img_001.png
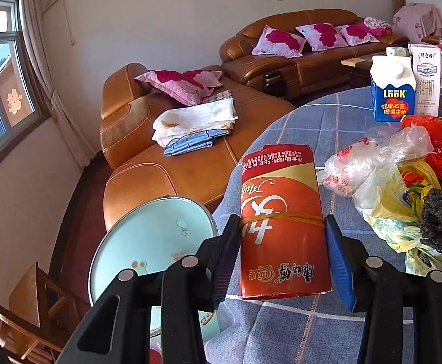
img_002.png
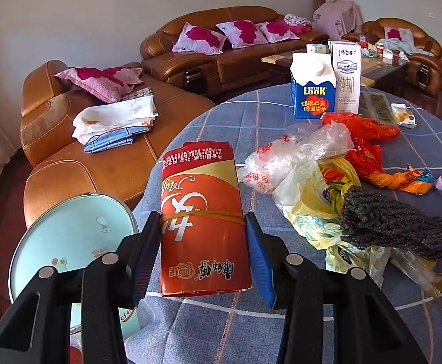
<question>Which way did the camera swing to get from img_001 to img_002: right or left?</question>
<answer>right</answer>
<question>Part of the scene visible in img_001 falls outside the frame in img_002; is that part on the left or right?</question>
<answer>left</answer>
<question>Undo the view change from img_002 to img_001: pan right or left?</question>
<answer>right</answer>
